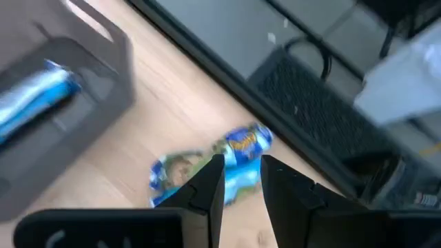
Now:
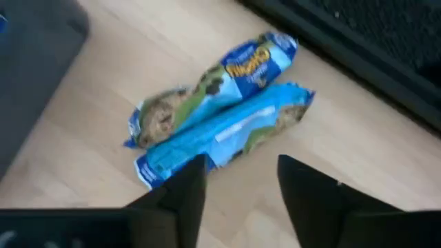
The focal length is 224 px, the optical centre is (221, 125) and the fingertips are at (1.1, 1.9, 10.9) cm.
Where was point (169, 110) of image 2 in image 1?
[189, 165]
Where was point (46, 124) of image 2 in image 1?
[82, 163]
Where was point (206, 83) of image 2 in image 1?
[216, 150]
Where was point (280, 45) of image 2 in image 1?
[262, 133]
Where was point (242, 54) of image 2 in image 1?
[239, 135]
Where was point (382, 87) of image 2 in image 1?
[322, 168]
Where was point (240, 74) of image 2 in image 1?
[237, 148]
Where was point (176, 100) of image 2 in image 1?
[194, 159]
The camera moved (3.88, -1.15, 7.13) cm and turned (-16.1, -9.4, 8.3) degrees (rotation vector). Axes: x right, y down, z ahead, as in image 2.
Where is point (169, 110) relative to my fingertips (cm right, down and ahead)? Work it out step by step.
Same point in image 1: (189, 165)
Lens distortion: small
Corrected for the turn = (189, 165) rotated by (16.1, 9.4, -8.3) degrees = (228, 103)
Disparity in x = 228 - 169 = 59 px
Pixels from centre = 228 - 221 = 7 px
Depth = (focal length * move right - pixels from centre * move ahead) / disparity = (224 * 3.88 - 7 * 7.13) / 59 = (869.12 - 49.91) / 59 = 819.21 / 59 = 13.9 cm
Right of the camera = (x - centre x) * depth / focal length = (169 - 221) * 13.9 / 224 = -3.2 cm
Down from the camera = (y - centre y) * depth / focal length = (110 - 125) * 13.9 / 224 = -0.9 cm
From the fingertips = (right, down, depth) - fingertips = (-3.2, -0.9, 13.9) - (1.1, 1.9, 10.9) = (-4.3, -2.8, 3.0) cm
Between the fingers? no
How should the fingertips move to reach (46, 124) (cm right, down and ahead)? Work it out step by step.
Same point in image 1: (82, 163)
Lens distortion: small
Corrected for the turn = (82, 163) rotated by (16.1, 9.4, -8.3) degrees = (132, 115)
Disparity in x = 132 - 46 = 86 px
Pixels from centre = 132 - 221 = -89 px
Depth = (focal length * move right - pixels from centre * move ahead) / disparity = (224 * 3.88 - (-89) * 7.13) / 86 = (869.12 - (-634.57)) / 86 = 1503.69 / 86 = 17.5 cm
Right of the camera ~ -13.9 cm
Down from the camera ~ -0.1 cm
From the fingertips = (right, down, depth) - fingertips = (-13.9, -0.1, 17.5) - (1.1, 1.9, 10.9) = (-15.0, -2.0, 6.6) cm
Between the fingers? no
